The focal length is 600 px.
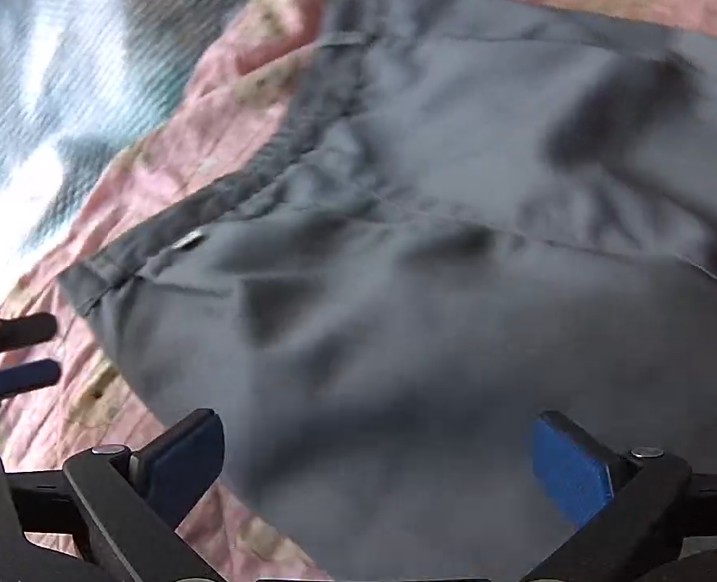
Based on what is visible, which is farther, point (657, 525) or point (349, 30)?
point (349, 30)

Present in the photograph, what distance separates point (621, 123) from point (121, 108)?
1.625 feet

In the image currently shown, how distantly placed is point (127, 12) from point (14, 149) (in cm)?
20.8

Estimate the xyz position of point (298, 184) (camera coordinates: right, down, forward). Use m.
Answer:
(-0.034, -0.060, 0.331)

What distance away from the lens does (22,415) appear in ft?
1.079

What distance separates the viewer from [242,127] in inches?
17.08

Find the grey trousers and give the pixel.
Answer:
(567,228)

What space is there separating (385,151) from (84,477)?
265 mm

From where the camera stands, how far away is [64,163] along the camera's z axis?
55.8 cm

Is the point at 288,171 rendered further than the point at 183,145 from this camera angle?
No

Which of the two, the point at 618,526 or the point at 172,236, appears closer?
the point at 618,526

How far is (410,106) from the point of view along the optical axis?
330 mm

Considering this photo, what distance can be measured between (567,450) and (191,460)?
7.2cm

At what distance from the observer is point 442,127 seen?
30.5 centimetres

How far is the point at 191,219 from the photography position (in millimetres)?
332

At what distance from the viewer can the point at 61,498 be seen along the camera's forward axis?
80 millimetres

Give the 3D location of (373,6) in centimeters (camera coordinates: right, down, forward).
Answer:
(0.9, -19.7, 38.3)

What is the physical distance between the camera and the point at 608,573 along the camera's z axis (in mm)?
60
